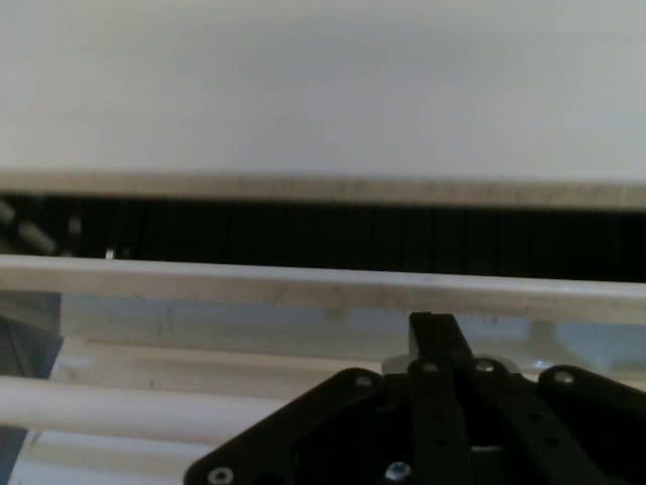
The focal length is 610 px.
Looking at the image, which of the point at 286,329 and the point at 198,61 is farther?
the point at 286,329

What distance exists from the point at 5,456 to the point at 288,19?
1.430ft

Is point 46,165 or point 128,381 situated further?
point 128,381

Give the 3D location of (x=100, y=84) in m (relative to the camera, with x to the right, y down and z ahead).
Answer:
(-0.082, -0.058, 0.226)

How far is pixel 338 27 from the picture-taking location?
0.725 ft

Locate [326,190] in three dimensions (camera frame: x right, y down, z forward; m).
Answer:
(0.001, -0.017, 0.201)

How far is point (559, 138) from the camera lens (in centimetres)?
19.1

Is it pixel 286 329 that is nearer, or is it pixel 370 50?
pixel 370 50

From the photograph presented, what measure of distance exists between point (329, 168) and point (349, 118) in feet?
0.063

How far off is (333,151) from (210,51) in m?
0.065

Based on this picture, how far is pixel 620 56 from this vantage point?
0.656 ft

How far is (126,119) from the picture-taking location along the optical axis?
218mm

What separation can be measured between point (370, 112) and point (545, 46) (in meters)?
0.062

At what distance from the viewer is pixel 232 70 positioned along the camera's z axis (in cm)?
22.0

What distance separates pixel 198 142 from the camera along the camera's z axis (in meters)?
0.210

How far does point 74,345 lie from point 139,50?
0.358 metres

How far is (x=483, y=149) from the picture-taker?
0.193 m

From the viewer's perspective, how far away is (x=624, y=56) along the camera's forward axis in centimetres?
20.0

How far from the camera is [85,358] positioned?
512 mm

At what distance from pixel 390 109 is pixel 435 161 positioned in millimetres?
25

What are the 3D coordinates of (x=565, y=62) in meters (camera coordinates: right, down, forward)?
(0.079, -0.059, 0.202)
